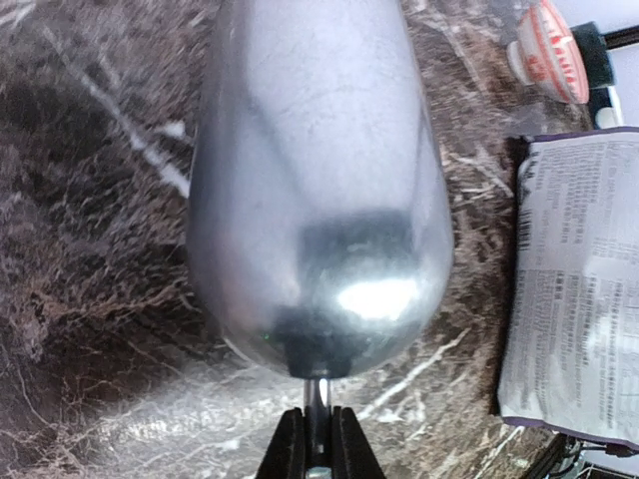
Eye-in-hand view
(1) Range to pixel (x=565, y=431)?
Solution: about 0.181 metres
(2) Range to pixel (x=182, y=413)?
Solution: about 0.125 metres
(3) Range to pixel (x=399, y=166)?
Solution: about 0.061 metres
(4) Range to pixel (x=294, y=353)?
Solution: about 0.060 metres
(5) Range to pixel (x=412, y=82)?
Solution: about 0.067 metres
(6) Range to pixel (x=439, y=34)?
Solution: about 0.215 metres
